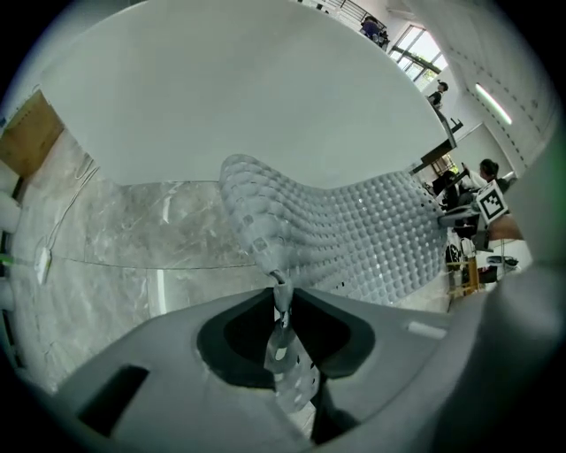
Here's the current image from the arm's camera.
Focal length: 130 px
In camera coordinates, point x=192, y=115 has a depth of 25.1 cm.
Looking at point x=271, y=127 and point x=220, y=220, what sits nearer the lens is point x=271, y=127.
Point x=271, y=127 and point x=236, y=251 are 42.7 cm apart.
Point x=309, y=147 has a depth from the camera of 42.1 cm.
